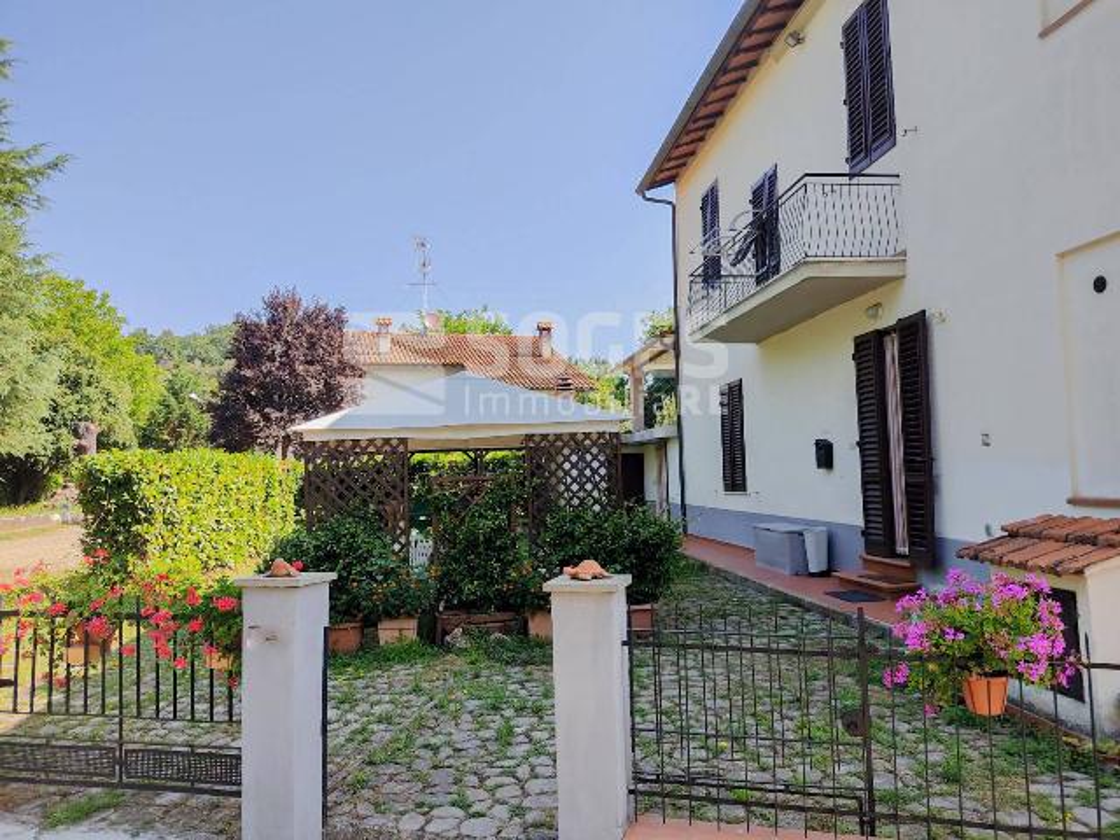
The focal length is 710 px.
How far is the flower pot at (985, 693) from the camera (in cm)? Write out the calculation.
Opposite edges: (963, 695), (1008, 695)
True span ~ 20.8 cm
Span in the image = 1008 - 963 = 45 px
Distance from the camera = focal length * true span / span in the image = 710 * 20.8 / 45 = 328.2 cm
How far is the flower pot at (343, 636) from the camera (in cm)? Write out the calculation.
Opposite edges: (328, 637), (363, 637)
True span ~ 32.6 cm
Span in the image = 363 - 328 = 35 px
Distance from the camera = focal length * true span / span in the image = 710 * 32.6 / 35 = 661.3 cm
